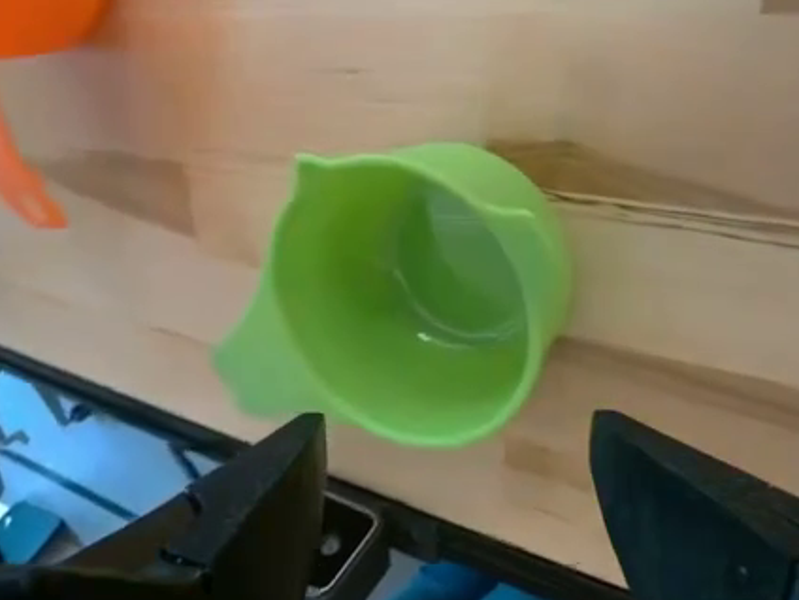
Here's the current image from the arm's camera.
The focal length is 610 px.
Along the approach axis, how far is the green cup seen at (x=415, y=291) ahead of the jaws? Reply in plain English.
To be level with the green cup seen at (x=415, y=291), the gripper must still advance 0.100 m.
